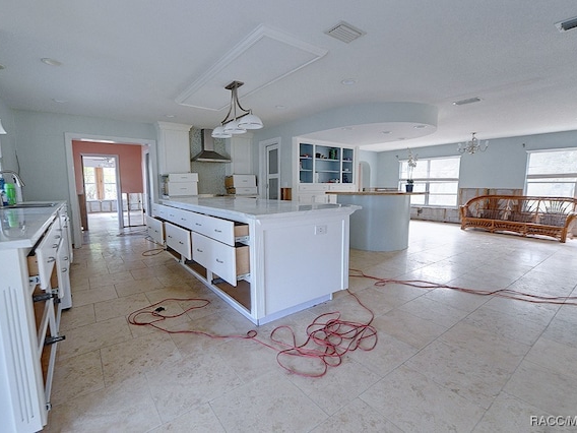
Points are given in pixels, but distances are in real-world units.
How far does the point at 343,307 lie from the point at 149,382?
5.16 ft

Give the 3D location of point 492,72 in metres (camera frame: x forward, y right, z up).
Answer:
(3.05, 2.19, 1.55)

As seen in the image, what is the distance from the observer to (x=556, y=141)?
21.0ft

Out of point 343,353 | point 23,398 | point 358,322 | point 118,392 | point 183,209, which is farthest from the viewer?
point 183,209

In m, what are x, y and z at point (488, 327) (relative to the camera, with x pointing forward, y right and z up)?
(2.15, 1.51, -0.84)

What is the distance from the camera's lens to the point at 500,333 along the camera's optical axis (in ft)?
6.79

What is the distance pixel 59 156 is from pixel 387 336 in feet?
18.2

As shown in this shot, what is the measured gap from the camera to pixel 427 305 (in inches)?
99.4

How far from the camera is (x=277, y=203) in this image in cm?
272

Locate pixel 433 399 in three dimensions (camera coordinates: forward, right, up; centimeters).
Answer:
(142, 73, -92)

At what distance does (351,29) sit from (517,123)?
5.17 m

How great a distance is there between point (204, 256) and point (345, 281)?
1.30m

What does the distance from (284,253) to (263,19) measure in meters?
1.73

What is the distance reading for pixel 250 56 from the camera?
2460 millimetres

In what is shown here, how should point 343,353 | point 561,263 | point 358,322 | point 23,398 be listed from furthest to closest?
point 561,263 > point 358,322 > point 343,353 > point 23,398

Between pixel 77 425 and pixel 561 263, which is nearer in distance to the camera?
pixel 77 425

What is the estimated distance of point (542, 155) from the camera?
21.9ft

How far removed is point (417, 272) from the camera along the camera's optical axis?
3.44 metres

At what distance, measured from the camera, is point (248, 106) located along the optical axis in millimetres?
4214

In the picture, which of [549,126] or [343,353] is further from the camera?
[549,126]

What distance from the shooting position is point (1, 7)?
180 cm

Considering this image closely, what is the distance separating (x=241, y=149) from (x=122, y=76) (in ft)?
11.2

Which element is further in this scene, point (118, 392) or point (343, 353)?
point (343, 353)
